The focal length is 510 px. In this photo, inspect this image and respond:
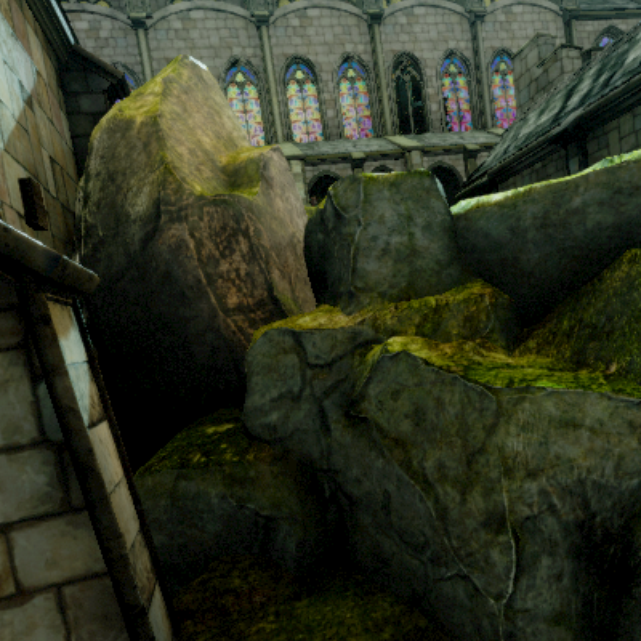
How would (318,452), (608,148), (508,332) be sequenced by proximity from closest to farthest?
(508,332) → (318,452) → (608,148)

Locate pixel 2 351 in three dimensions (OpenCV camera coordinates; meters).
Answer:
(-1.51, 0.16, 2.48)

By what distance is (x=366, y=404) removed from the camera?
3.51 metres

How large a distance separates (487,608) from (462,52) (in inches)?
1316

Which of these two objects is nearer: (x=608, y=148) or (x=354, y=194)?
(x=354, y=194)

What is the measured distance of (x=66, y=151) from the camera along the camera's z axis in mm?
8662

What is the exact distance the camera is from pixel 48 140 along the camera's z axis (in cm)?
769

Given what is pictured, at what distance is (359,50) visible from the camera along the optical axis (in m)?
29.5

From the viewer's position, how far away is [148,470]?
4507 millimetres

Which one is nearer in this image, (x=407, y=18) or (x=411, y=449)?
(x=411, y=449)

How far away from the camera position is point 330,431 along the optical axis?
13.1ft

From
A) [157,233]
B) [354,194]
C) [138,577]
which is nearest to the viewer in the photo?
[138,577]

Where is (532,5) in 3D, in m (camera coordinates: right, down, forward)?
(12.31, -17.89, 31.68)

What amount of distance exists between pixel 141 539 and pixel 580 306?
3.34m

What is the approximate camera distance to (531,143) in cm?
1392

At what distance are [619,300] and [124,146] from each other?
5.58m

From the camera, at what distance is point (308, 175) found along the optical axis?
84.7ft

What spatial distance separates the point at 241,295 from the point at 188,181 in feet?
4.62

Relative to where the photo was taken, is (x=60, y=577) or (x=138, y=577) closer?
(x=60, y=577)

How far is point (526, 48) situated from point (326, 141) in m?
13.7

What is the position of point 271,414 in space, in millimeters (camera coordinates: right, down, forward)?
(-415, 825, 4353)

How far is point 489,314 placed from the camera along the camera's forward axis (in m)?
3.75

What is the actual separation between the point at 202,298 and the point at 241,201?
1153 mm
